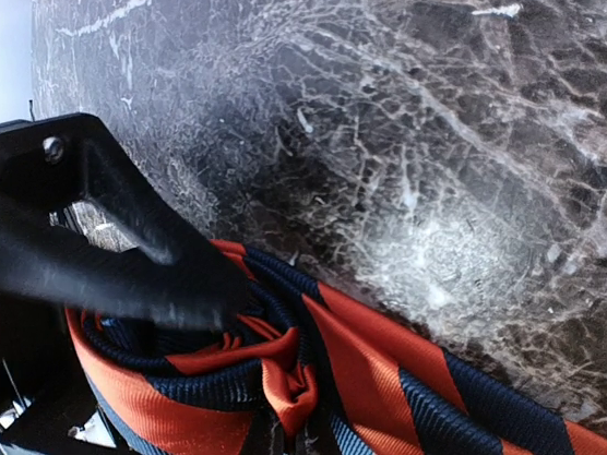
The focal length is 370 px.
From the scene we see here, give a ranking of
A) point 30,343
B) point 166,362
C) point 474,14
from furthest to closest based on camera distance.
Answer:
point 30,343 → point 166,362 → point 474,14

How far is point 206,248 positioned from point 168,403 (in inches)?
1.46

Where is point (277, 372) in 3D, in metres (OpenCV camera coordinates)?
(-0.005, 0.032, 0.078)

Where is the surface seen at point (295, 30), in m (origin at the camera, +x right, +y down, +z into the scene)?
(-0.002, -0.046, 0.080)

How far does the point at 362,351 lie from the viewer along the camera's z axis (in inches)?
3.03

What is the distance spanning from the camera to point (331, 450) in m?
0.07

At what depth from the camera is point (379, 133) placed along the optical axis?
73 millimetres

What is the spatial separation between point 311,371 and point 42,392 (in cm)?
9.9

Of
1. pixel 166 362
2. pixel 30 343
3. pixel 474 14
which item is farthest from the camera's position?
pixel 30 343

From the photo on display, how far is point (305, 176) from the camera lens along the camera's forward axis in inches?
3.57

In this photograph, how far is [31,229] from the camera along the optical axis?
6.3 cm

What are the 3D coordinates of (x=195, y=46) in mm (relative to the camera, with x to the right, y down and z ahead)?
(-35, -59, 109)

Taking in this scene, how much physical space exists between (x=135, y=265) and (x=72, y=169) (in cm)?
4.2

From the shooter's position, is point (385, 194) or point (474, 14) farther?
point (385, 194)

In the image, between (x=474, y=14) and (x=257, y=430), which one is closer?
(x=474, y=14)

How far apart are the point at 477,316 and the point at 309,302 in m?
0.04

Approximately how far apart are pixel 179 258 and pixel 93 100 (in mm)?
187

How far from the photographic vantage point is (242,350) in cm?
7.9

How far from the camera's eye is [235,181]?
0.11m

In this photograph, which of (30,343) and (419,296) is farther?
(30,343)

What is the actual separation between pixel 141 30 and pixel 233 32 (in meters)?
0.07

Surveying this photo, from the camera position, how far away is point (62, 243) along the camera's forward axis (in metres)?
0.07

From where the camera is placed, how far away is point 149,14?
128 mm
